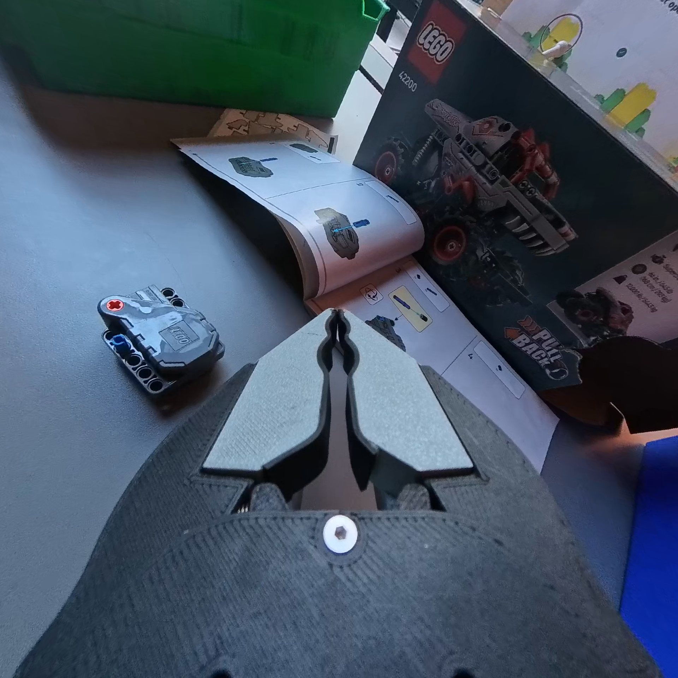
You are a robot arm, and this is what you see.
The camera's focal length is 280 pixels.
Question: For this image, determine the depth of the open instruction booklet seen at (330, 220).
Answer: It's roughly 18.5 centimetres from the lens.

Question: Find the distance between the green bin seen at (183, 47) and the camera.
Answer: 21.7 centimetres or so.

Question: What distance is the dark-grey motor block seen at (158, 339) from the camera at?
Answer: It's 13.1 centimetres away.

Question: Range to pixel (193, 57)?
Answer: I'd say 22.5 centimetres.

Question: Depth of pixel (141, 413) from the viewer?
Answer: Somewhere near 13.5 centimetres.

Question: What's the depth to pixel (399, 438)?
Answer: Pixel (399, 438) sits about 7.2 centimetres away.

